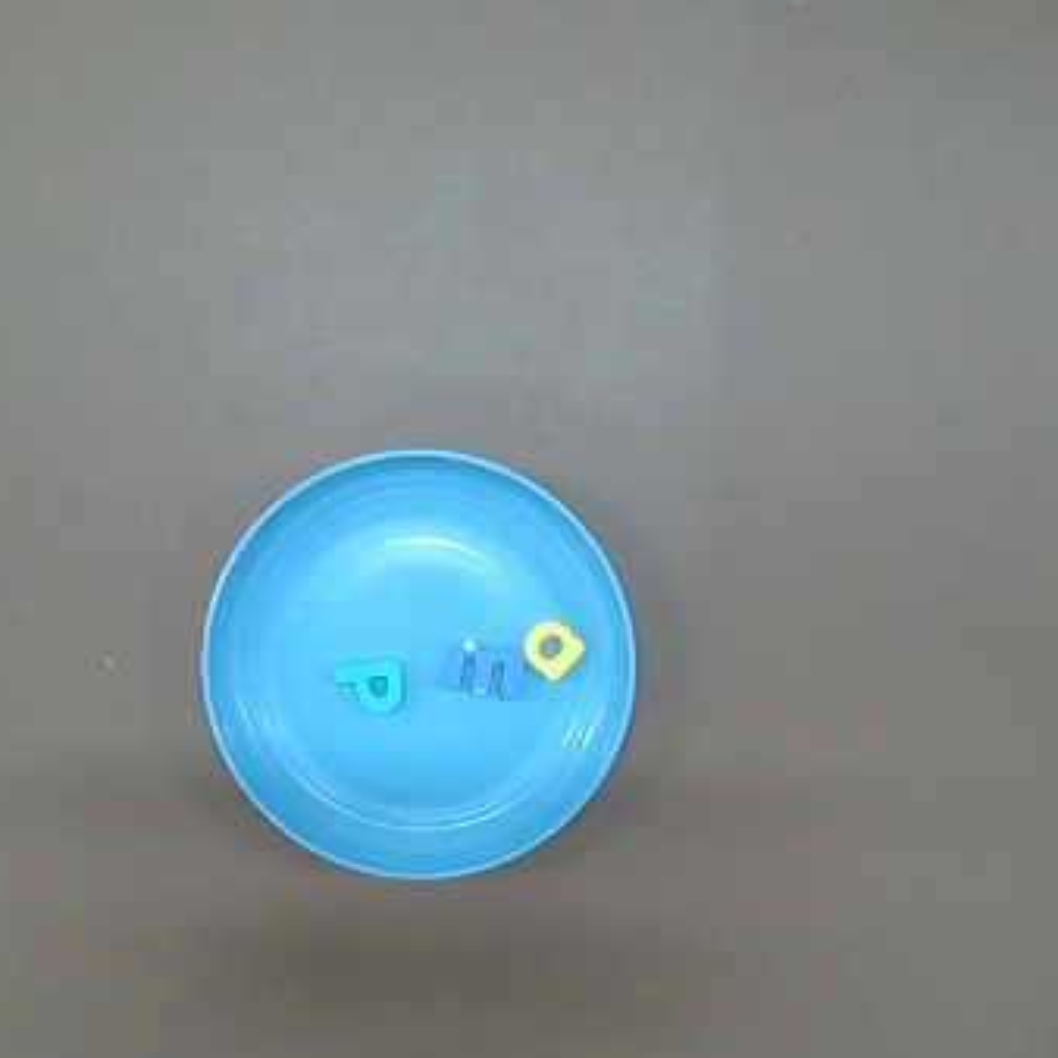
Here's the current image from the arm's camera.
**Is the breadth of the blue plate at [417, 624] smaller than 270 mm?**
Yep.

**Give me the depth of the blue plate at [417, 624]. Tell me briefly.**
Approximately 568 mm.

